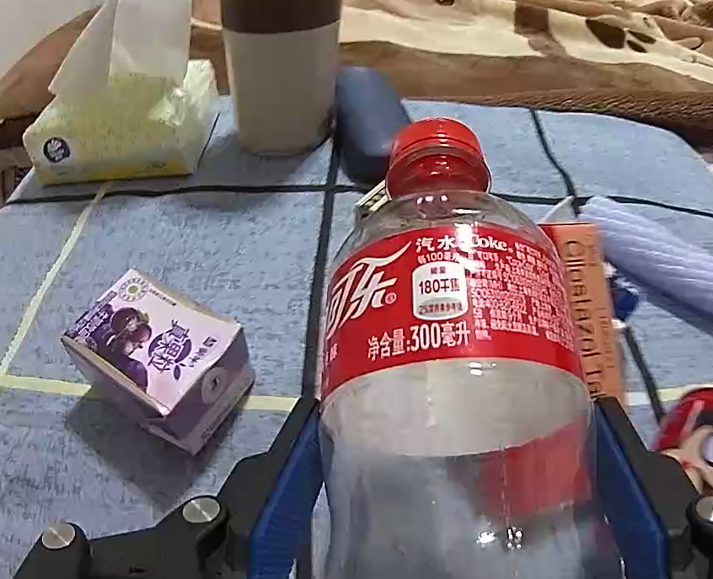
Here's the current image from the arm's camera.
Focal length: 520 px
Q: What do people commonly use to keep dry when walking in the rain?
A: An umbrella
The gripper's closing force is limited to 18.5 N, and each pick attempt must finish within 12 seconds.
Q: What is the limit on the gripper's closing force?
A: The closing force is limited to 18.5 N.
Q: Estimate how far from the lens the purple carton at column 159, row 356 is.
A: 7.6 inches.
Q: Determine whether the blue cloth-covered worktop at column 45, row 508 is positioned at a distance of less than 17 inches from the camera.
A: Yes.
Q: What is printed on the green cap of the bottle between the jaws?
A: The cap is red, not green.
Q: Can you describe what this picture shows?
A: A gripper with black and blue jaws is around a clear bottle with a red label, above a blue checked cloth holding a small purple box, a pack of tissues, a cup and other items.
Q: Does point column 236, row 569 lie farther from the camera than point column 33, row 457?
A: No.
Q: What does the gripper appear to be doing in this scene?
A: Gripping a plastic bottle
